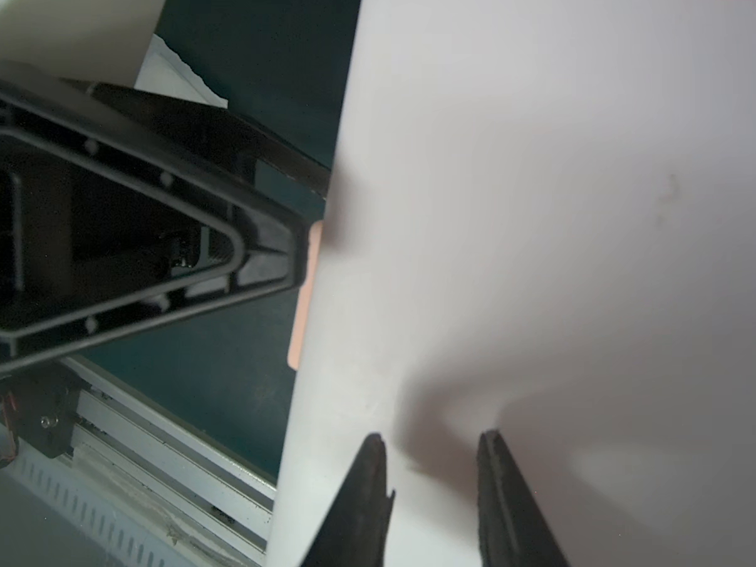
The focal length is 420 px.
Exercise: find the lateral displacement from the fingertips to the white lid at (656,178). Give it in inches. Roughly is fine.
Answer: Right by 2 in
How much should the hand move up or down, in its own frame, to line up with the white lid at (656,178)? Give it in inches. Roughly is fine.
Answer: Up by 2 in
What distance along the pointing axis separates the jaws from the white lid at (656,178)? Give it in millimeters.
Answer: 17 mm
